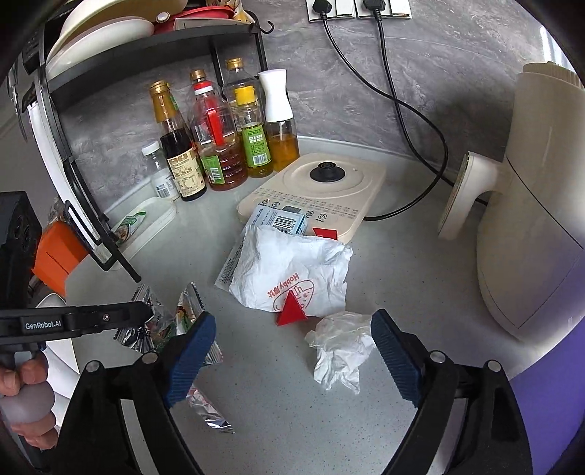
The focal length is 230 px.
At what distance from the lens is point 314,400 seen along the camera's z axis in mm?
154

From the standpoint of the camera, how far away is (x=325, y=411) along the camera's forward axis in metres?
0.15

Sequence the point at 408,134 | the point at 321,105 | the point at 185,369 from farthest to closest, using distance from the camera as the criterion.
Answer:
the point at 321,105, the point at 408,134, the point at 185,369

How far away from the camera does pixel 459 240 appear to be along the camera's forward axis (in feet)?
0.81

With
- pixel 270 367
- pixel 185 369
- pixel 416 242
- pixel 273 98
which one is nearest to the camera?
pixel 185 369

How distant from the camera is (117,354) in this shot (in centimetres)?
19.1

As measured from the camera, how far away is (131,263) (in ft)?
1.00

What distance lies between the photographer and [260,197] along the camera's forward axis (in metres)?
0.32

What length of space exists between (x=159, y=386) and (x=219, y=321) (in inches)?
6.66

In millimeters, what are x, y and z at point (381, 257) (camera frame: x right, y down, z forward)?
(105, 9, 251)

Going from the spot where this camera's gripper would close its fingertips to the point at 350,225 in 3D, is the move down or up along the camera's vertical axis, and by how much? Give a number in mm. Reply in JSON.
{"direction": "up", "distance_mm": 65}

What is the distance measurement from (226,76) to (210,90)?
0.613ft

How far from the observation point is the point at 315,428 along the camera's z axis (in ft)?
0.45

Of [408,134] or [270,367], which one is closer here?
[270,367]

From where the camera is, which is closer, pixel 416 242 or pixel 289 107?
pixel 416 242

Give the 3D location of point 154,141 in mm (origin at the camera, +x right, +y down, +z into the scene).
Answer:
(-284, -224, 358)

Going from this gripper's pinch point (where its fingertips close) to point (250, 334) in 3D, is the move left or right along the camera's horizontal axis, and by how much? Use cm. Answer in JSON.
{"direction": "left", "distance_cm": 4.2}

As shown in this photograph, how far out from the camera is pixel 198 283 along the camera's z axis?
259mm

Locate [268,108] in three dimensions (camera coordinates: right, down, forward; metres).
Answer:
(-0.045, -0.261, 0.351)

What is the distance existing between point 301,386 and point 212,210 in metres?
0.32

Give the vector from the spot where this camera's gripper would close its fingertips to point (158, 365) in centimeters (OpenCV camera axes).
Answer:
(-4.9, 0.5, -6.7)

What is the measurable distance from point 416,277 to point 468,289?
0.07 metres

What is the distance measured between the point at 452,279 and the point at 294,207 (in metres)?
0.22

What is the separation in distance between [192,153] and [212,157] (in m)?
0.05

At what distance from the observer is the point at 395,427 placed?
0.405ft

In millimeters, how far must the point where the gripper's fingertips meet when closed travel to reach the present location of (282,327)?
88

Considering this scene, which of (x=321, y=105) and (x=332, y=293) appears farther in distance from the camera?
(x=321, y=105)
